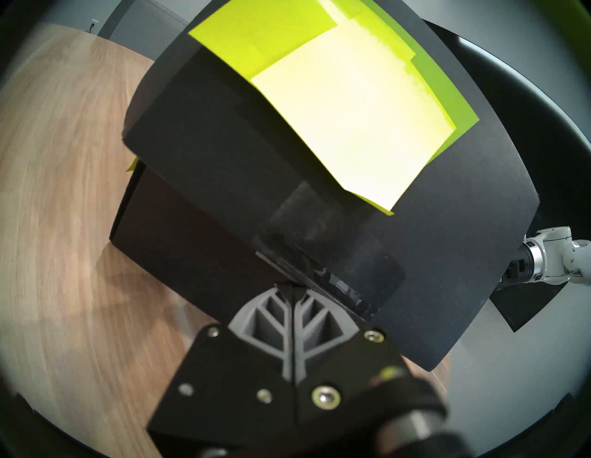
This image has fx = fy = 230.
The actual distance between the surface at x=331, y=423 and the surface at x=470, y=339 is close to 135.5 cm.
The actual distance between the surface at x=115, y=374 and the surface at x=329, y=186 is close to 15.5 cm.
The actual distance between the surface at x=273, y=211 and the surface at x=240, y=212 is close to 1.5 cm.
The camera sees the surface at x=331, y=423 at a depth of 4.4 cm.
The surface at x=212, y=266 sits 14.7 cm from the camera.
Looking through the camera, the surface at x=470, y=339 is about 95.7 cm away.
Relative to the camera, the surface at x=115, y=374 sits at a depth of 10.1 cm.
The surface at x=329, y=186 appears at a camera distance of 11.0 cm.
